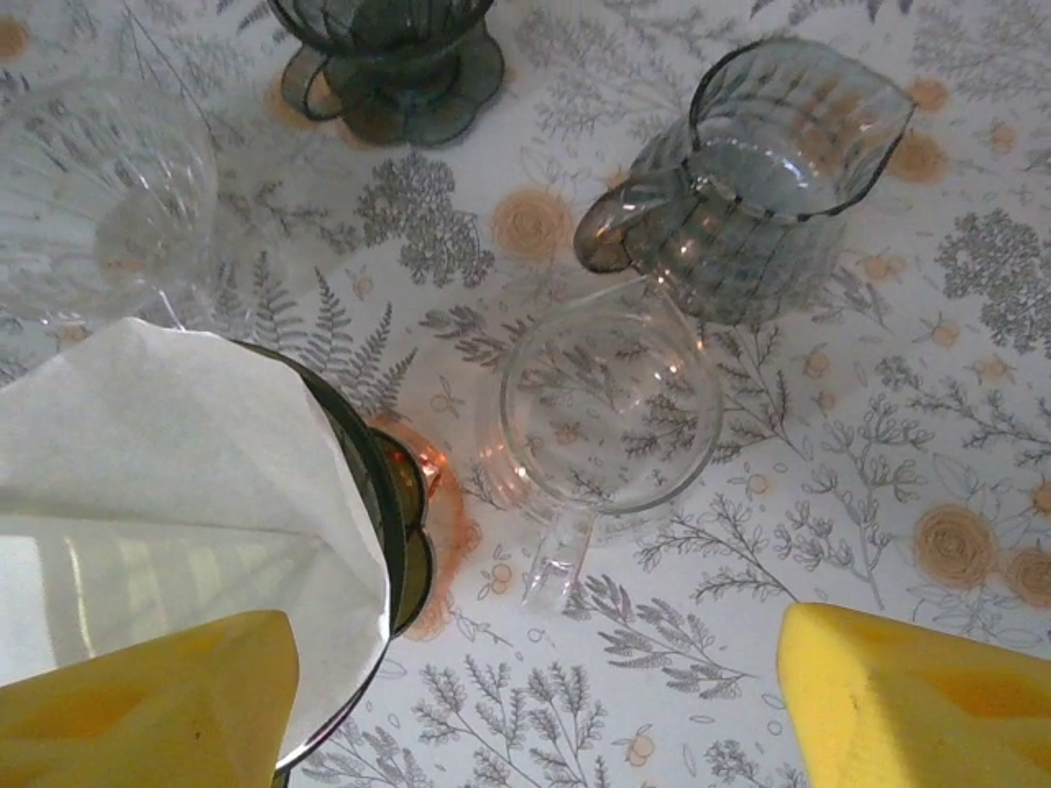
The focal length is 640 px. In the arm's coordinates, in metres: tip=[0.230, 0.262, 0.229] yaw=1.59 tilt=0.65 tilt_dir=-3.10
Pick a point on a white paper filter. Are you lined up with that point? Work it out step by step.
White paper filter: pixel (181, 493)
Going straight down, the gripper lands at: (542, 563)
Error right in the image ≈ -0.089 m
Error up in the image ≈ 0.026 m
Image right, in the arm's axes = (cos(yaw), sin(yaw)) = (cos(1.59), sin(1.59)) = (-0.019, 1.000)
Image up, in the arm's axes = (-sin(yaw), cos(yaw)) = (-1.000, -0.019)
Move = error right × image right + error up × image up = -0.089 × (-0.019, 1.000) + 0.026 × (-1.000, -0.019) = (-0.024, -0.089) m
Goal = tip + move = (0.230, 0.262) + (-0.024, -0.089) = (0.206, 0.173) m
Distance to move = √((-0.024)² + (-0.089)²) = 0.092 m
Lined up (within 0.02 m)? 0.092 ≥ 0.02, so no
